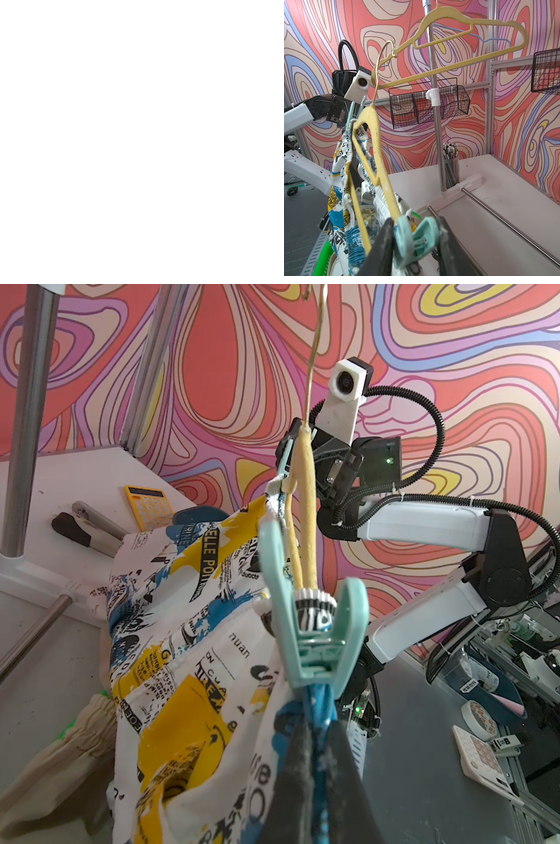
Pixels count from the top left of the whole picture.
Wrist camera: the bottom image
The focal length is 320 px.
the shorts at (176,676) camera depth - 26 cm.
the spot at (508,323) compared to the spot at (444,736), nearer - The spot at (508,323).
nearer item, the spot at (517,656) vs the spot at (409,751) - The spot at (409,751).
